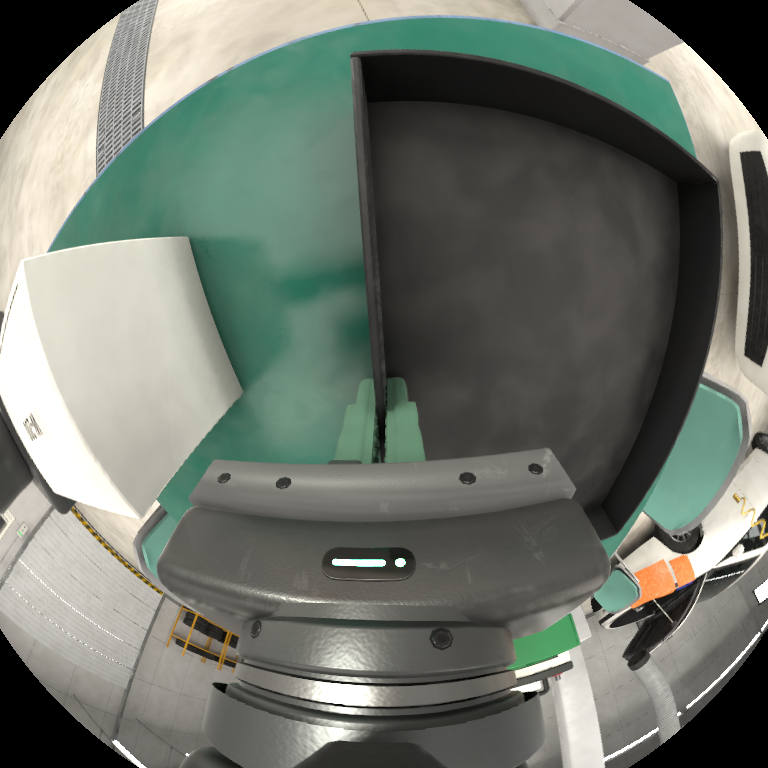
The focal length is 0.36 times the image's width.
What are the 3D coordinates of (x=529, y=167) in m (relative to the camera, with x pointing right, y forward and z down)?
(0.083, 0.107, -0.124)

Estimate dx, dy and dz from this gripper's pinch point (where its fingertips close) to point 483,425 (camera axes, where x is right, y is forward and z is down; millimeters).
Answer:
(70, 18, 24)

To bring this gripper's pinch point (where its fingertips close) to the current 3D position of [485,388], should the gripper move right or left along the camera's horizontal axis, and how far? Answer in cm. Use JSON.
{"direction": "right", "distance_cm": 6.6}

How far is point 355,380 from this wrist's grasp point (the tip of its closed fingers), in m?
0.023

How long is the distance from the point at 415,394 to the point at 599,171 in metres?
0.201

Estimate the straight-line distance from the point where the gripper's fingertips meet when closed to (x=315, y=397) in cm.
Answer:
5.0

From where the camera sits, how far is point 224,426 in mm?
198

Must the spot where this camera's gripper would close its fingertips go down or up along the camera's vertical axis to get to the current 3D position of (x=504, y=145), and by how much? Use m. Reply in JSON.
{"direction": "up", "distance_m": 0.139}

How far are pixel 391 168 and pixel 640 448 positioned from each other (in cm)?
31.8

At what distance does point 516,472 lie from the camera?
67mm

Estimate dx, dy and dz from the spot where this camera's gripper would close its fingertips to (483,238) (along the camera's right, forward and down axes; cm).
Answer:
(5.5, -3.5, -8.5)

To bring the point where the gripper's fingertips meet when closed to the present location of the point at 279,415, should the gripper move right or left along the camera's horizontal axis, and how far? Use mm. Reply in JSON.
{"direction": "left", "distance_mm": 76}

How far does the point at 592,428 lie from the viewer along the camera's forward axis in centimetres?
18.5

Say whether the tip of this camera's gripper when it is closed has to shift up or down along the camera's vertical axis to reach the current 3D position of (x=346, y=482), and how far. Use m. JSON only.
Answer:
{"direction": "down", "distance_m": 0.021}

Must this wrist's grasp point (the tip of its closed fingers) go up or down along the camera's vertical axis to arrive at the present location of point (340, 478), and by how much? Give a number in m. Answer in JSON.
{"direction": "down", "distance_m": 0.020}

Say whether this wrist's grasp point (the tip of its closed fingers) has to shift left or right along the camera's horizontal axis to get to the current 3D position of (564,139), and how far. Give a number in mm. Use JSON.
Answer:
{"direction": "right", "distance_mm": 111}

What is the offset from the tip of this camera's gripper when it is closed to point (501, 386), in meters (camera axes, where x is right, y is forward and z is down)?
(0.077, 0.005, -0.004)

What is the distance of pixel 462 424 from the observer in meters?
0.182

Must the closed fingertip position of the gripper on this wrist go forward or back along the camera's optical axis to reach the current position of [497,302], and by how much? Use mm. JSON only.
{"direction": "back", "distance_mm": 19}

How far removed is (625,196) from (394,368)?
0.208 metres
